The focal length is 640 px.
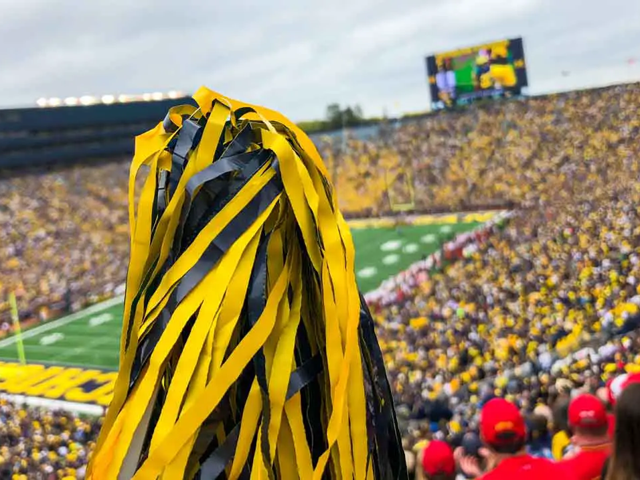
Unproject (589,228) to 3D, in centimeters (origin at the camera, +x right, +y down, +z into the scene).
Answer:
(653, -28, 1568)

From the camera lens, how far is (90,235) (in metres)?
29.2

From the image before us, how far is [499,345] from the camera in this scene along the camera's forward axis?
420 inches

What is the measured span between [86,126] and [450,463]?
4311 centimetres

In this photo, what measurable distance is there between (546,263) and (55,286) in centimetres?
1791

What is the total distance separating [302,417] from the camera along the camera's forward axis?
46.4 inches

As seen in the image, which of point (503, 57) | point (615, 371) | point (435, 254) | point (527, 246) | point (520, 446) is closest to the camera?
point (520, 446)

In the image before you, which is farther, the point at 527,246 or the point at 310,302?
the point at 527,246

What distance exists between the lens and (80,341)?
63.8 feet

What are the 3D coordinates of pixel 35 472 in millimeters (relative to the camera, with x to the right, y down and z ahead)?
(-3645, 2988, 8232)

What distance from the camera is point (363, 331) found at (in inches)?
51.1

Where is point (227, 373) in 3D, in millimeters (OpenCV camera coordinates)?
(-159, 230, 1107)

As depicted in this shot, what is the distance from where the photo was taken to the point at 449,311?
1428 centimetres

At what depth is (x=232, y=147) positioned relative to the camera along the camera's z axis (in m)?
1.22

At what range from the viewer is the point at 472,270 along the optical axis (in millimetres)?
17227

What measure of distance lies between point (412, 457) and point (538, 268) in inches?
448

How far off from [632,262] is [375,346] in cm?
1201

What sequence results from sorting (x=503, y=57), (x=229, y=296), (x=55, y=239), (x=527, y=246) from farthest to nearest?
(x=503, y=57) → (x=55, y=239) → (x=527, y=246) → (x=229, y=296)

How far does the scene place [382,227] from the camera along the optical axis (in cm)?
2912

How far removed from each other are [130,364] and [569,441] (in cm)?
359

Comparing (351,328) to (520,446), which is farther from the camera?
(520,446)

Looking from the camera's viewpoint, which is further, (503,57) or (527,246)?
(503,57)

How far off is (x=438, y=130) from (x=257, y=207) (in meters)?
37.0
